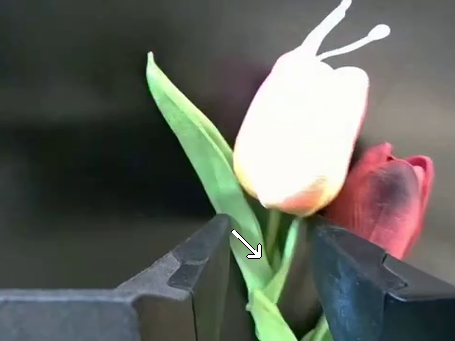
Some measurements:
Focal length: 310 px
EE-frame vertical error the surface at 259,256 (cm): down: 0.7
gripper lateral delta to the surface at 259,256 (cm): left: 0.4
